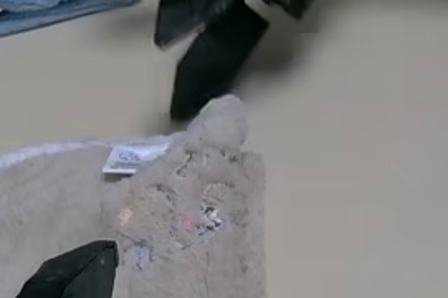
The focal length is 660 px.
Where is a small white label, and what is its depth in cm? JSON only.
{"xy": [128, 158], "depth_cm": 28.7}
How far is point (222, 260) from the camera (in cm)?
25.2
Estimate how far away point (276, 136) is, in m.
0.317
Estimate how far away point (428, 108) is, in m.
0.319
